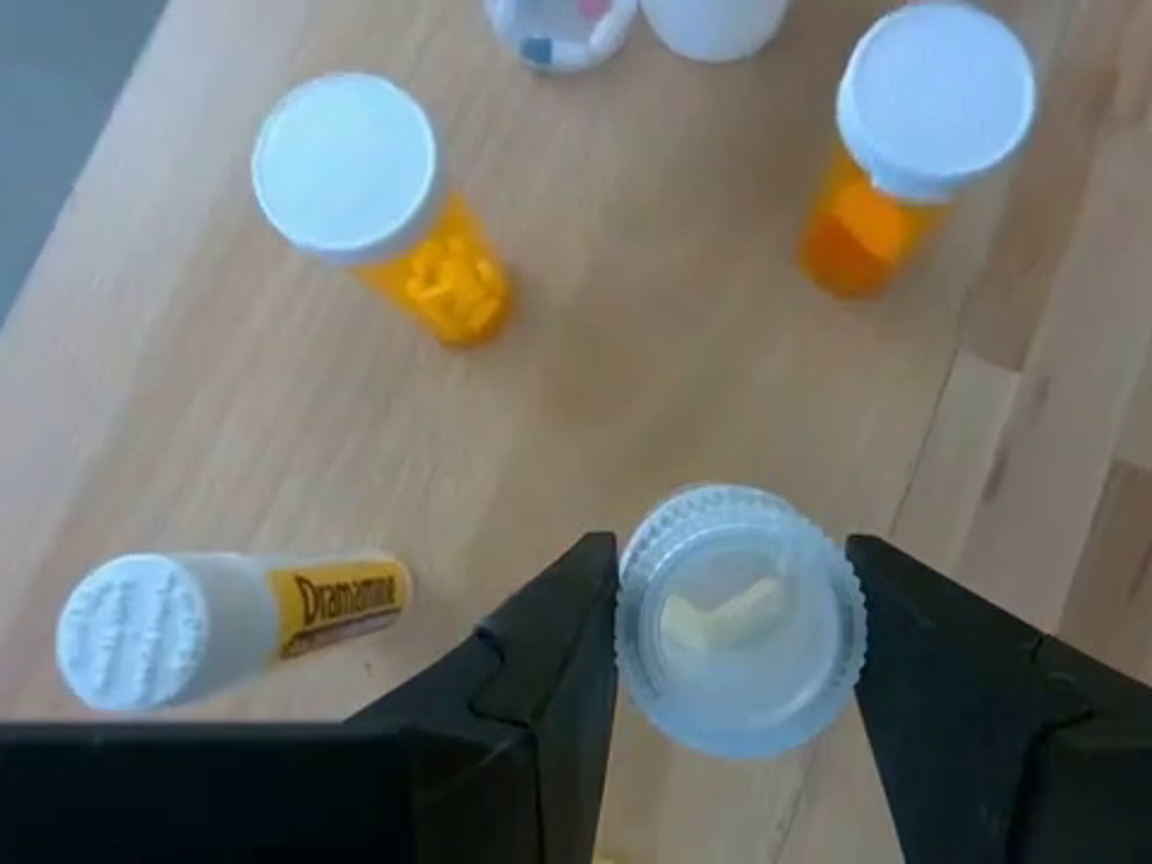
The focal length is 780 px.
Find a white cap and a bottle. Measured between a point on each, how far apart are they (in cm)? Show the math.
White cap: pixel (346, 147), depth ≈ 10.9 cm
Bottle: pixel (363, 205), depth ≈ 10.9 cm
Offset across the image ≈ 0.9 cm
Depth offset = 10.9 − 10.9 = 0.0 cm
Total distance = √(offset across the image² + depth offset²) = √(0.9² + 0.0²) = 0.9 cm
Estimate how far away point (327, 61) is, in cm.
17.7
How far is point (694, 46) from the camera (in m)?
0.174
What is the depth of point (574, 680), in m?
0.070
